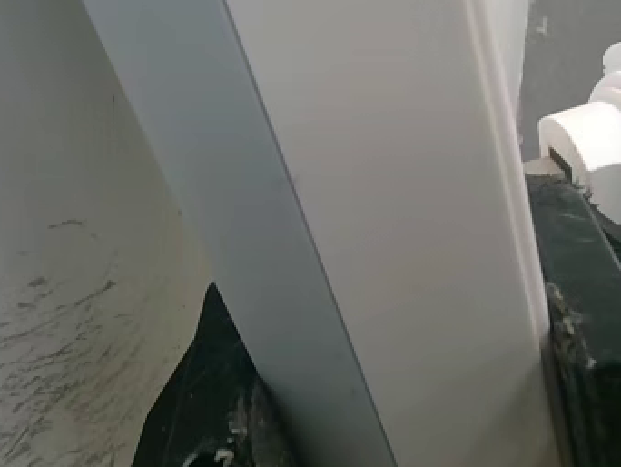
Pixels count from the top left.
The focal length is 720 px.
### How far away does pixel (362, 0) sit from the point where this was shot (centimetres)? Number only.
5.2

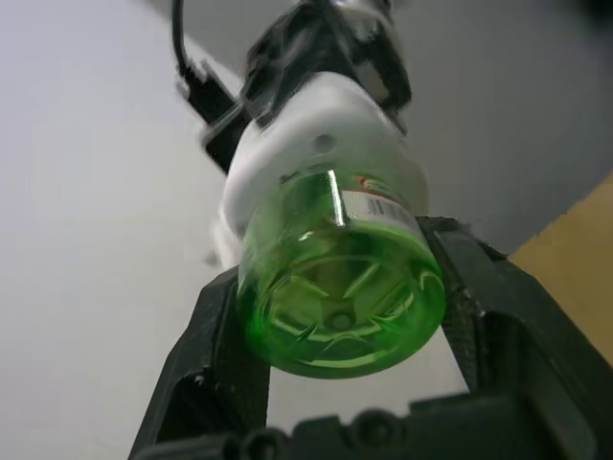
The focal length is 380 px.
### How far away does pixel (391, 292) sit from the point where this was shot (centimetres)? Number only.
7.8

